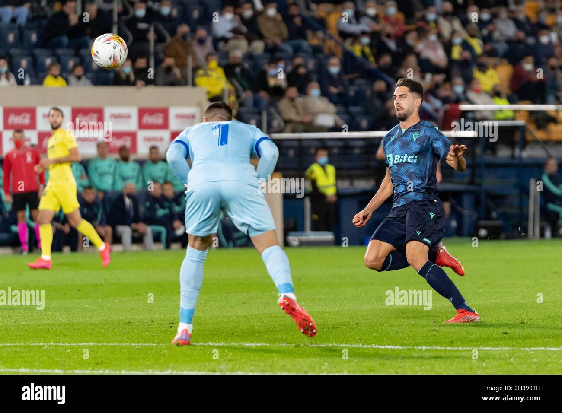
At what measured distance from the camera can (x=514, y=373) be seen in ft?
18.1

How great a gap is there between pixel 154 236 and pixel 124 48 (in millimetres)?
5666

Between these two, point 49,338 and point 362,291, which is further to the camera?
point 362,291

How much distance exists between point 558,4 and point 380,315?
20888 millimetres

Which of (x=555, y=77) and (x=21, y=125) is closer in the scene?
(x=21, y=125)

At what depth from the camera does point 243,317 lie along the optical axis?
28.2 ft

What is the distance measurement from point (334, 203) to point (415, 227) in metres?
11.8

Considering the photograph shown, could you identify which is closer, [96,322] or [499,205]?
[96,322]

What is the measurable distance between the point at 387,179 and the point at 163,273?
5.88 meters

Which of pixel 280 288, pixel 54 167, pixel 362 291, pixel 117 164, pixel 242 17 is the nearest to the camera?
pixel 280 288

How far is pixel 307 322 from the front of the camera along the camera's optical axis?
6332 mm

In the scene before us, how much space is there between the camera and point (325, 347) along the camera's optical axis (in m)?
6.65

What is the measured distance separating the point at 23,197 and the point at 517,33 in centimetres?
1458

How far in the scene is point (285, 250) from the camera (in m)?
18.0

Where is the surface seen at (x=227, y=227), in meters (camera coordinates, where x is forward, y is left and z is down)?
(18.92, 1.06, 0.41)

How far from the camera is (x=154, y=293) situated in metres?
11.0

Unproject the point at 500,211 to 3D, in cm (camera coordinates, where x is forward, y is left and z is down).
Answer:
(2088, -481, 10)

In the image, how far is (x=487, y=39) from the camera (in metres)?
25.9

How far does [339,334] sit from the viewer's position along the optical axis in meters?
7.38

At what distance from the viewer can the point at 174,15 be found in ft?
72.8

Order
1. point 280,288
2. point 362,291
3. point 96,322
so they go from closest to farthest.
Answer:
point 280,288
point 96,322
point 362,291

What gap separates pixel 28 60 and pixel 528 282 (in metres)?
12.3

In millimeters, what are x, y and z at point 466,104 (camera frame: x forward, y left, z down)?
(21875, -4255, -2339)
